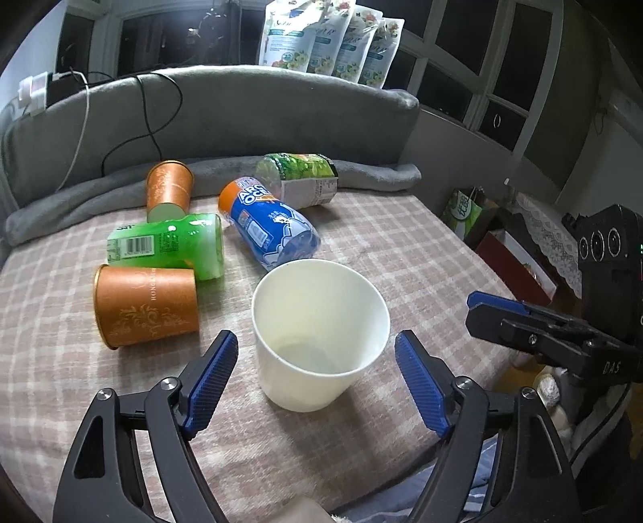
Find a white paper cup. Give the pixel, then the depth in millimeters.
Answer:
[317, 334], 185 millimeters

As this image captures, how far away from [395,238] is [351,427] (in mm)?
276

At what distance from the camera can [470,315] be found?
0.107 m

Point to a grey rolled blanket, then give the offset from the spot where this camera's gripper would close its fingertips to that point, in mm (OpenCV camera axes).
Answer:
(361, 169), offset (80, -211, 285)

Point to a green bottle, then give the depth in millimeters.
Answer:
(168, 245), 190 millimeters

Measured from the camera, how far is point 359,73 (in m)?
0.422

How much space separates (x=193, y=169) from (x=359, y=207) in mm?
271

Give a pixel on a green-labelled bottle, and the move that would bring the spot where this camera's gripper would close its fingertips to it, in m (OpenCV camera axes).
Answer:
(301, 177), offset (-0.019, -0.148, 0.165)

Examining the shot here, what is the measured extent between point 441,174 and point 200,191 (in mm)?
605

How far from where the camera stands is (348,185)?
1.407 ft

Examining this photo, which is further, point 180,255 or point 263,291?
point 180,255

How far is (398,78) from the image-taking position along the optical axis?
3.483ft

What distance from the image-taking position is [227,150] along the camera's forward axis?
1.141ft

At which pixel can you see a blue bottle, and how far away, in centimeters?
(269, 225), 22.7 centimeters

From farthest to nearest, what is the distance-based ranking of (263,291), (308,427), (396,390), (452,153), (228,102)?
(452,153)
(228,102)
(396,390)
(308,427)
(263,291)

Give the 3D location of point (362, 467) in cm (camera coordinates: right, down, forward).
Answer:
(3.5, 15.1, 13.9)

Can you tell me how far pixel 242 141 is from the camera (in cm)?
34.9

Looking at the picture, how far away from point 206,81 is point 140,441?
16.40 inches

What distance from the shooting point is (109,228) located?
0.824 ft

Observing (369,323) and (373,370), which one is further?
(373,370)

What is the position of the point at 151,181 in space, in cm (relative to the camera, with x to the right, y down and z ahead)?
(-21.5, -11.3, 25.7)

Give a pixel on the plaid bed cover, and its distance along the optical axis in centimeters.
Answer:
(402, 249), 34.6 centimeters

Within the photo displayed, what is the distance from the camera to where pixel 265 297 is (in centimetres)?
13.8
